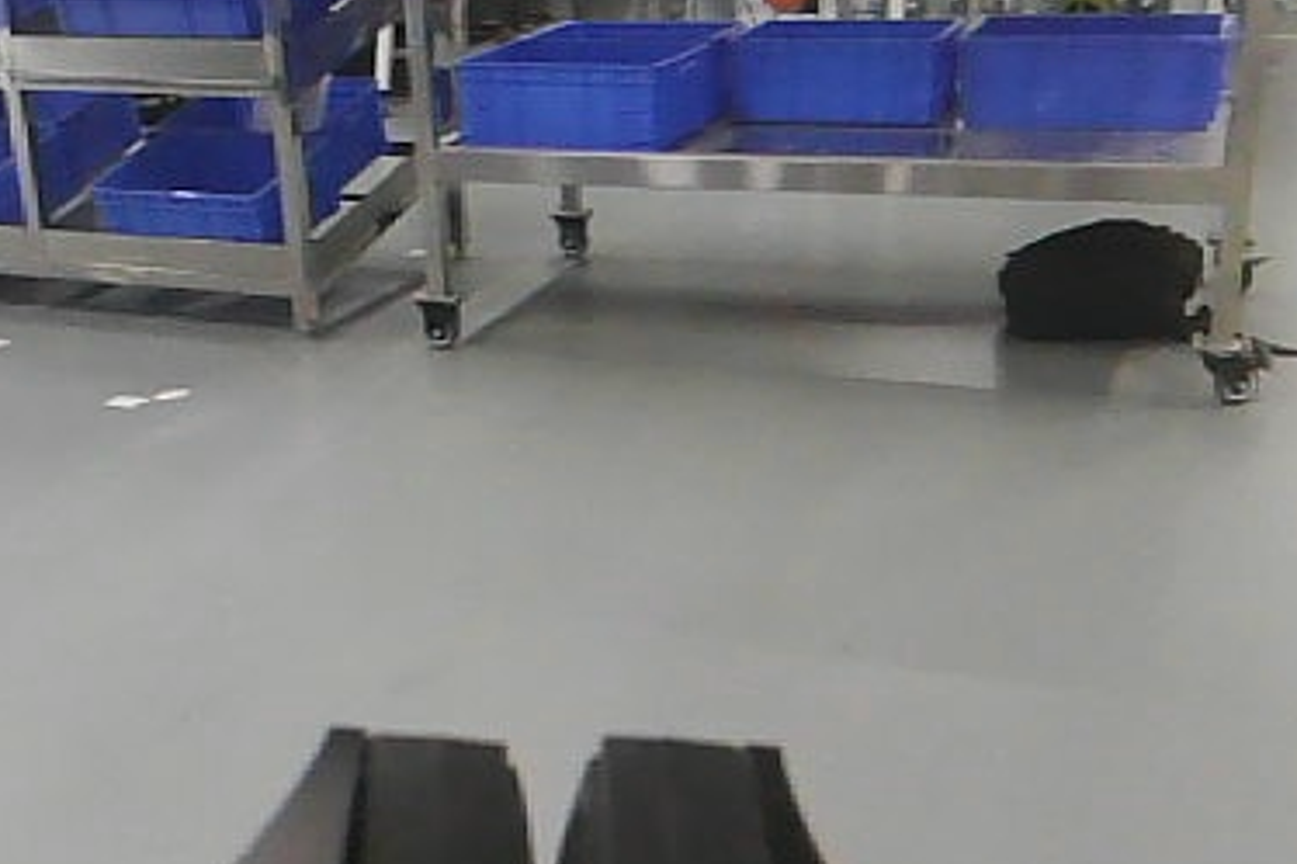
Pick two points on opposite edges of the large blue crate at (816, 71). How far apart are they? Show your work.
Physical size ≈ 39.1 cm
Edges: (733, 71), (955, 71)
Size in pixels = 955 − 733 = 222 px
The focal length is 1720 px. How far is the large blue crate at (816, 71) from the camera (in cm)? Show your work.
Depth = focal length × physical size / size in pixels = 1720 × 39.1 / 222 = 302.9 cm
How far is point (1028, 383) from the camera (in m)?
2.805
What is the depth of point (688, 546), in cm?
227.9
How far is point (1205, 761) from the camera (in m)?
1.763
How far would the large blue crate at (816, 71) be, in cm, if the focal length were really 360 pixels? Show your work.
Depth = focal length × physical size / size in pixels = 360 × 39.1 / 222 = 63.4 cm
